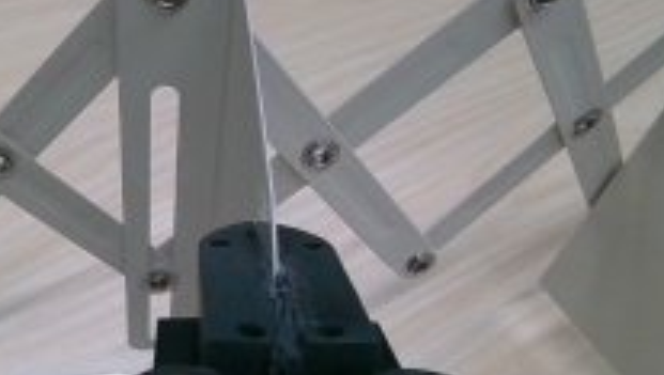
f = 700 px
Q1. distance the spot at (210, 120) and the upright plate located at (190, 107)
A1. 0.5 cm

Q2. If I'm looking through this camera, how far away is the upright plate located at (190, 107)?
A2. Roughly 14.5 cm.

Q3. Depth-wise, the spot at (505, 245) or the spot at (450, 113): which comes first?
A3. It's the spot at (505, 245).

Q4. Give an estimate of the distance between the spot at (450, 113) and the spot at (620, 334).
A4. Around 15.0 cm.

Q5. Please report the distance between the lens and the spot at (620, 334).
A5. 27.8 cm, roughly.

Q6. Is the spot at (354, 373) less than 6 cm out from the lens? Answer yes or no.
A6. no

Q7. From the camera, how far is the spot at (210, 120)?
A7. It's about 14.8 cm away.

